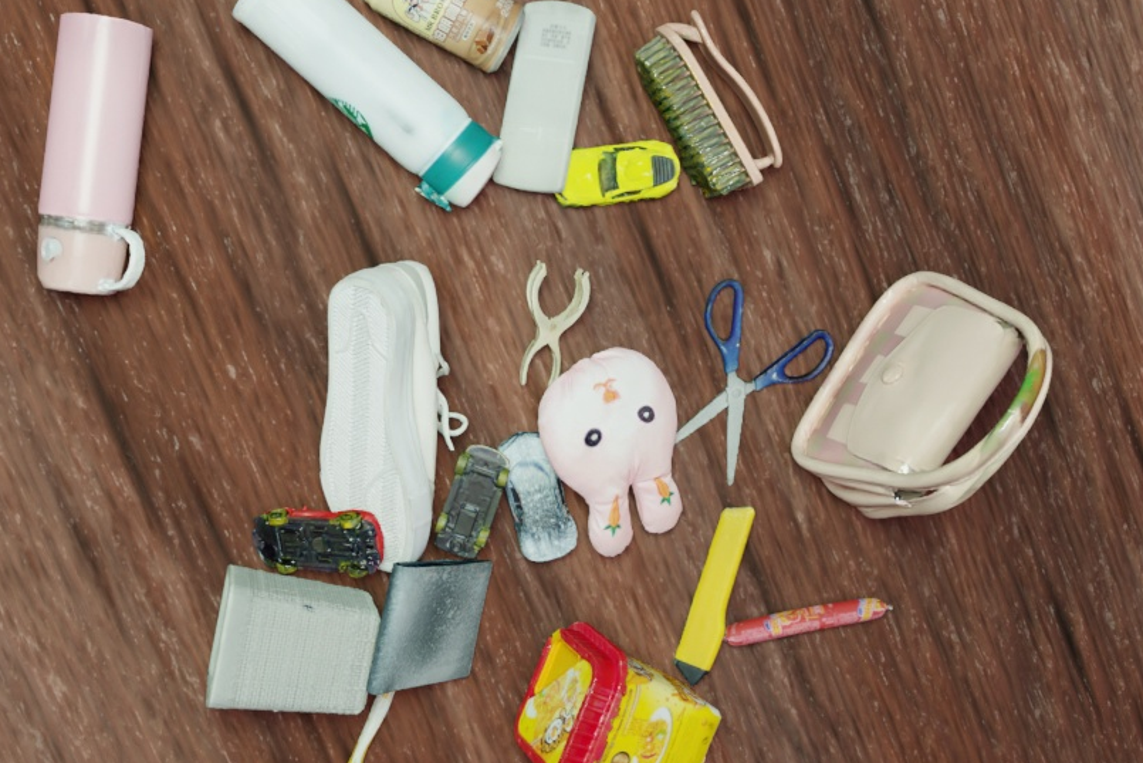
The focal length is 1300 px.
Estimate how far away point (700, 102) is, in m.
1.005
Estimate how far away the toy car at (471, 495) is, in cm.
101.6
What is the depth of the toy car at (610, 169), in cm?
104.0
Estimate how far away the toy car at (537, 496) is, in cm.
103.6
